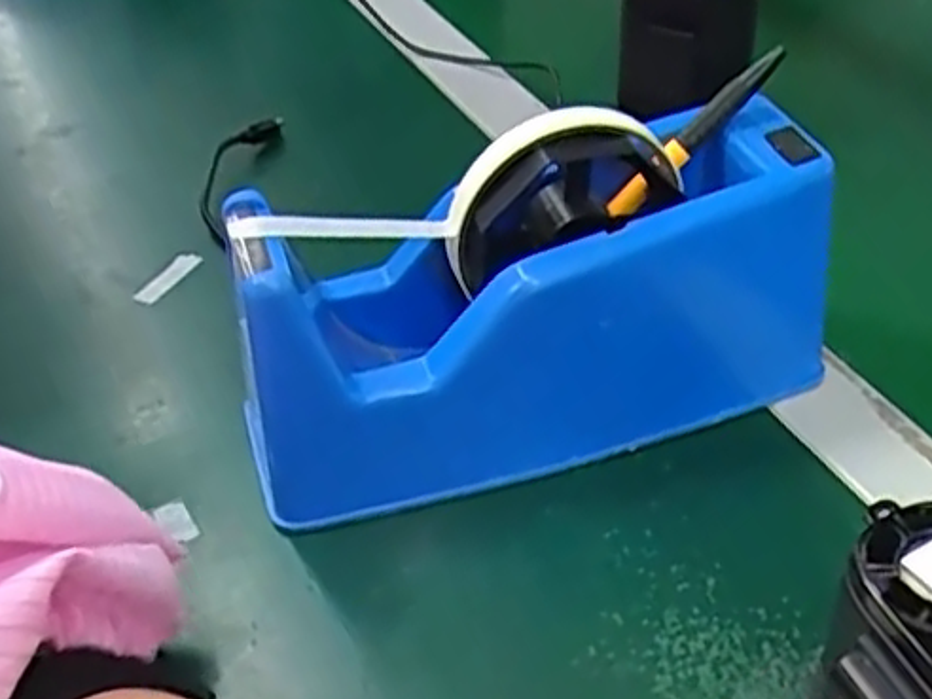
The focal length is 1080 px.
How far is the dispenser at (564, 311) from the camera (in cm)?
36.6
